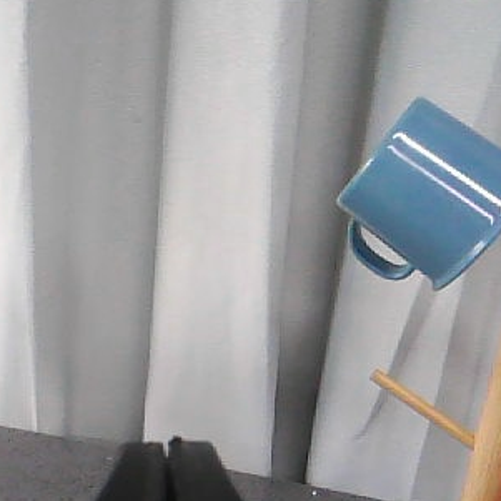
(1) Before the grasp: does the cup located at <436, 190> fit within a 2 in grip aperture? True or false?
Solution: false
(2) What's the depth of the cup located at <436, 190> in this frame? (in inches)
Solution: 14.7
